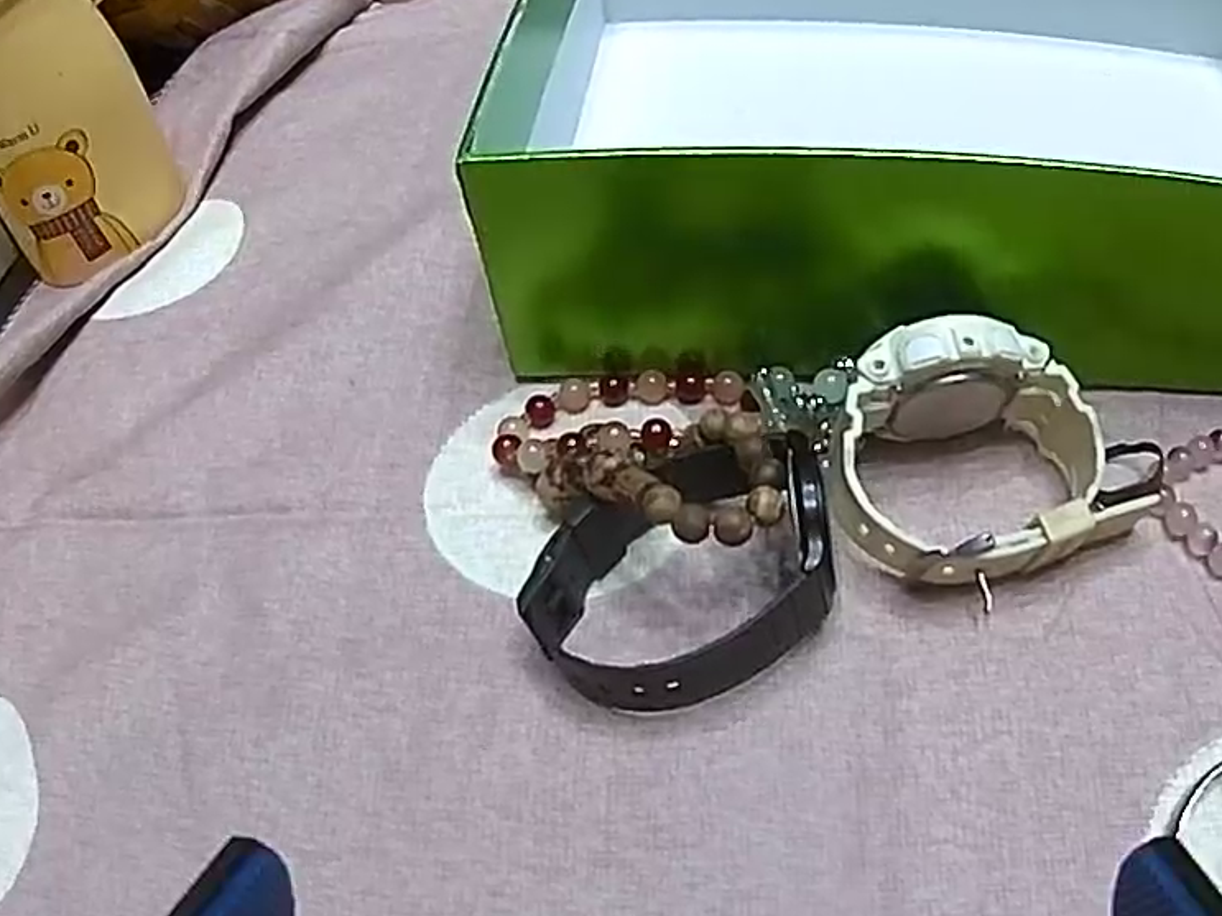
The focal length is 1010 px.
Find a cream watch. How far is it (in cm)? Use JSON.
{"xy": [941, 377], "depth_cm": 22.1}
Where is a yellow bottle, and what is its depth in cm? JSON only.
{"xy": [55, 125], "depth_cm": 26.4}
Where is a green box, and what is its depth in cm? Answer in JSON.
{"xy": [777, 111], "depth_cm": 33.1}
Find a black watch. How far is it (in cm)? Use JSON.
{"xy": [594, 541], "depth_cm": 22.6}
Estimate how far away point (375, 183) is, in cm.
32.5
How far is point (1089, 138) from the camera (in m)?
0.322
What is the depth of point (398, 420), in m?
0.264
